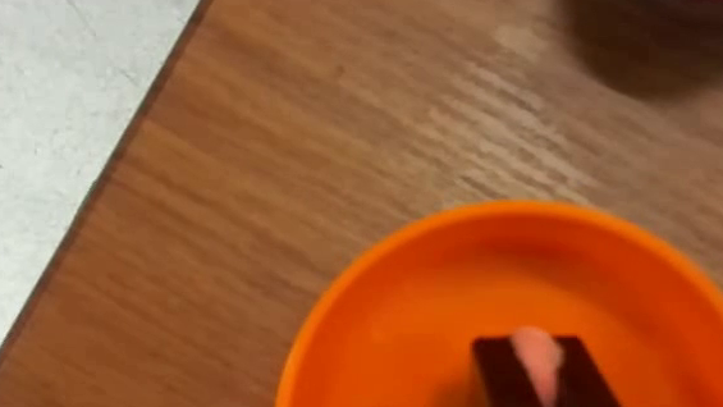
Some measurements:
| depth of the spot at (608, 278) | 19.1 cm |
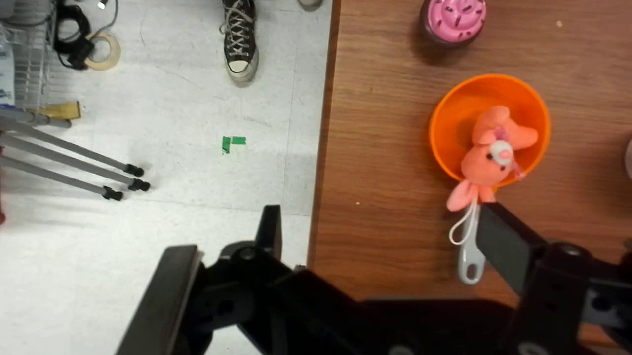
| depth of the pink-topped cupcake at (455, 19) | 26.9 cm |
